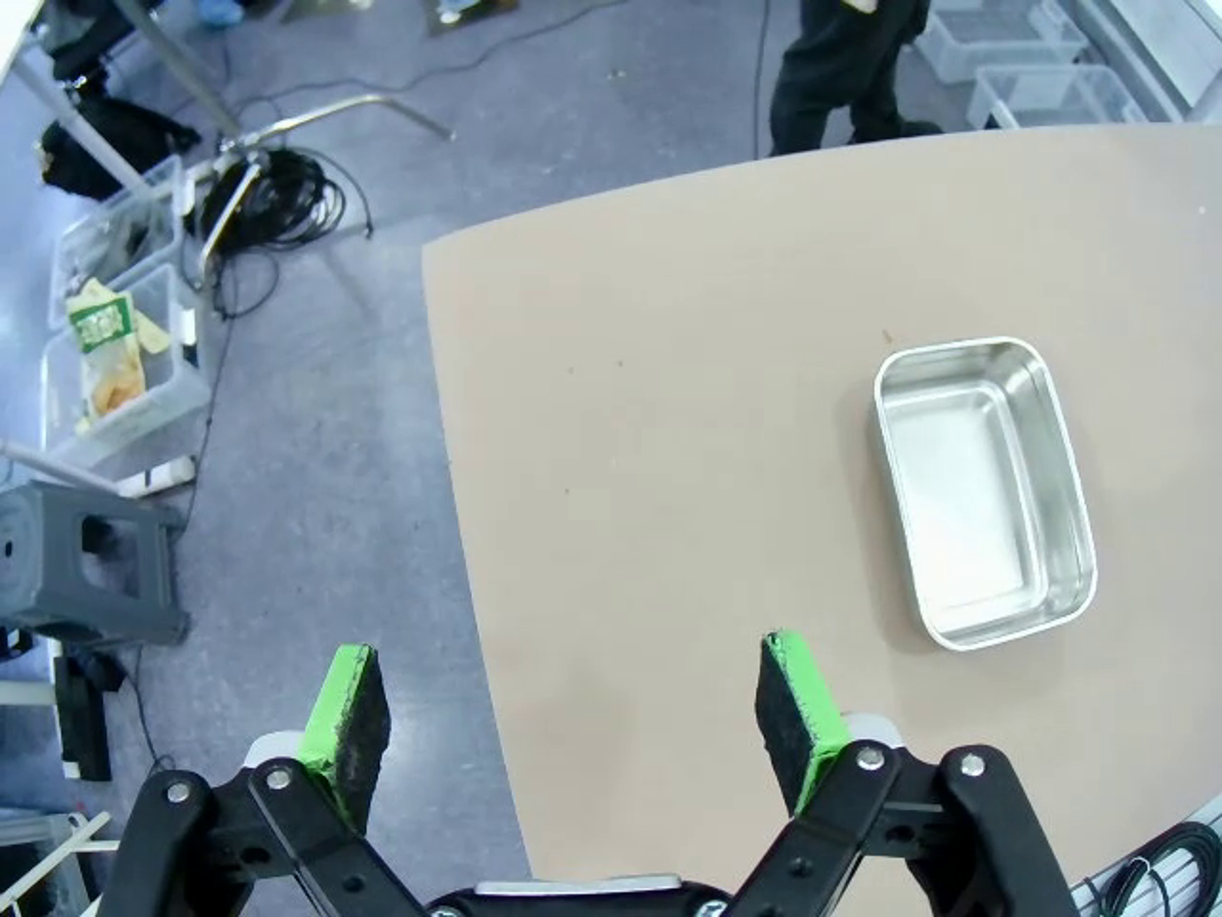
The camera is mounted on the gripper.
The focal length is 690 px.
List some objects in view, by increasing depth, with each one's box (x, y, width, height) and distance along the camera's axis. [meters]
1. silver metal tray: [874, 338, 222, 313]; 0.429 m
2. gray plastic stool: [0, 481, 189, 165]; 1.195 m
3. clear plastic bin: [968, 65, 180, 65]; 1.463 m
4. green food package: [67, 279, 78, 139]; 1.500 m
5. clear plastic bin: [42, 266, 178, 202]; 1.502 m
6. clear plastic bin: [915, 0, 173, 84]; 1.508 m
7. white power strip: [118, 457, 79, 42]; 1.555 m
8. clear plastic bin: [48, 155, 139, 176]; 1.631 m
9. black cable coil: [200, 149, 146, 107]; 1.633 m
10. black bag: [40, 96, 160, 105]; 1.659 m

